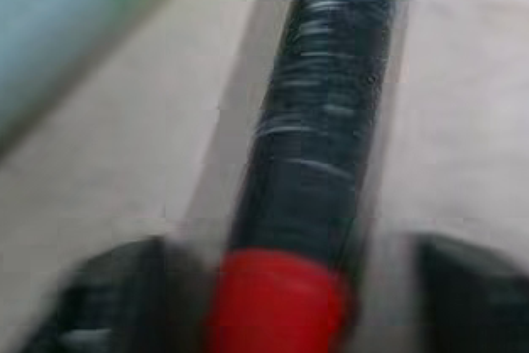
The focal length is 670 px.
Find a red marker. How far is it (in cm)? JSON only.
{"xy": [281, 293], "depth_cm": 8.3}
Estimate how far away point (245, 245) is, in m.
0.09
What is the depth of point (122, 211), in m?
0.11
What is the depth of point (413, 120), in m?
0.11
